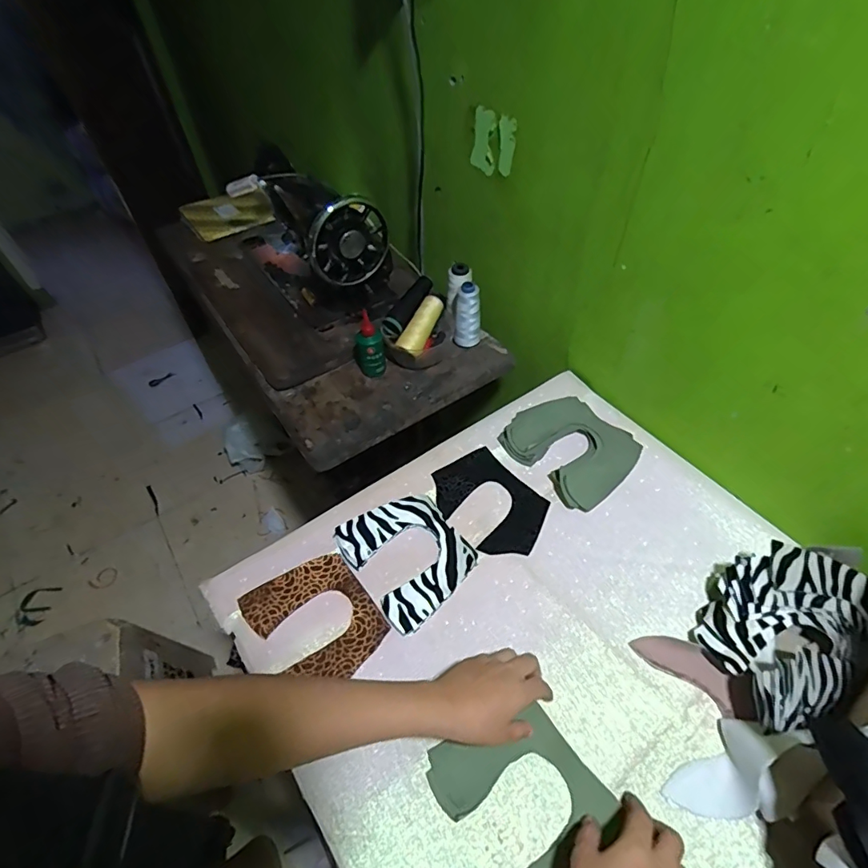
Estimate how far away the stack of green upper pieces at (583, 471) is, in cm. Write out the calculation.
Edges: (519, 411), (611, 493)
Physical size ≈ 17.4 cm
Size in the image = sqrt((611 - 519)^2 + (493 - 411)^2) = 123 px
Focal length ≈ 480 px
Distance from the camera = focal length * physical size / size in the image = 480 * 17.4 / 123 = 67.9 cm
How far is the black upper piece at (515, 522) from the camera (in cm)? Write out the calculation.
Edges: (435, 471), (530, 552)
Physical size ≈ 16.9 cm
Size in the image = sqrt((530 - 435)^2 + (552 - 471)^2) = 125 px
Distance from the camera = focal length * physical size / size in the image = 480 * 16.9 / 125 = 64.9 cm
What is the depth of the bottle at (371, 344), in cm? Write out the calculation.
Edges: (364, 309), (372, 378)
Physical size ≈ 11.2 cm
Size in the image = sqrt((372 - 364)^2 + (378 - 309)^2) = 69 px
Distance from the camera = focal length * physical size / size in the image = 480 * 11.2 / 69 = 77.9 cm
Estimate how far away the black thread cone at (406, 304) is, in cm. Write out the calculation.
Edges: (427, 277), (385, 336)
Physical size ≈ 12.4 cm
Size in the image = sqrt((427 - 385)^2 + (336 - 277)^2) = 72 px
Distance from the camera = focal length * physical size / size in the image = 480 * 12.4 / 72 = 82.7 cm
